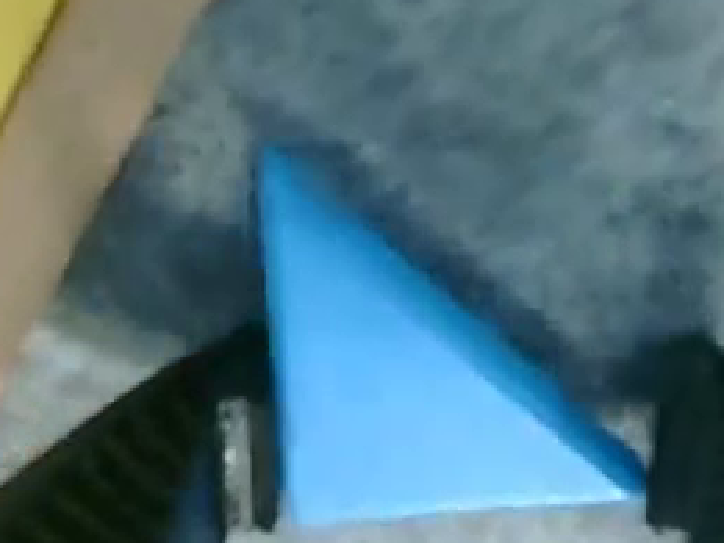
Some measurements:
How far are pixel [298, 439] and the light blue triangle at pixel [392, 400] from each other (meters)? 0.009 meters
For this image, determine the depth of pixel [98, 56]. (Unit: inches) 3.8 inches
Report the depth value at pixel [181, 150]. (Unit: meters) 0.110 meters
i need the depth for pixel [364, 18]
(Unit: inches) 4.1 inches
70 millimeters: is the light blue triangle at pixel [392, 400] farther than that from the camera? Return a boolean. true
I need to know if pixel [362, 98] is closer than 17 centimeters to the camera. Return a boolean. true
